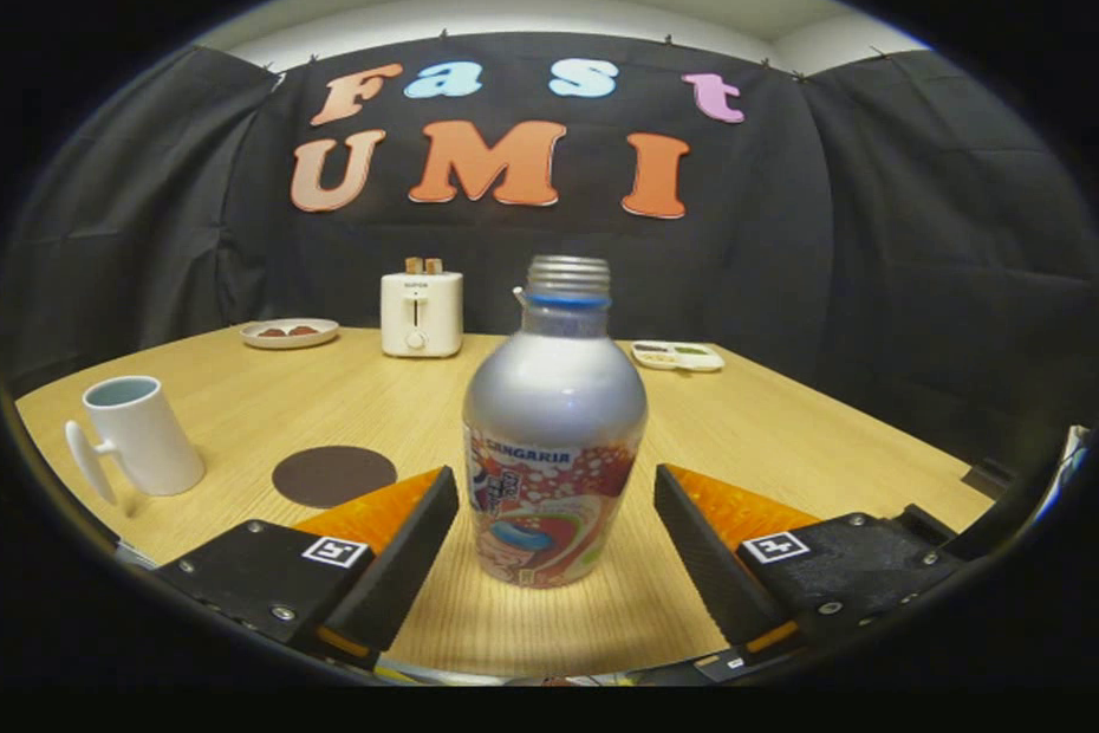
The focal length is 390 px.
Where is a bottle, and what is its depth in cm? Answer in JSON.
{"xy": [557, 400], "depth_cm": 13.0}
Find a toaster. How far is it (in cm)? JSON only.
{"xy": [420, 291], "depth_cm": 59.0}
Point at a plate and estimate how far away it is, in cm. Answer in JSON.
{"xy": [325, 335], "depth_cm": 64.6}
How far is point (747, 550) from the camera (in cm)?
7.4
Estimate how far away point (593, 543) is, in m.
0.160
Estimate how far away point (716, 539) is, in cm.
8.8
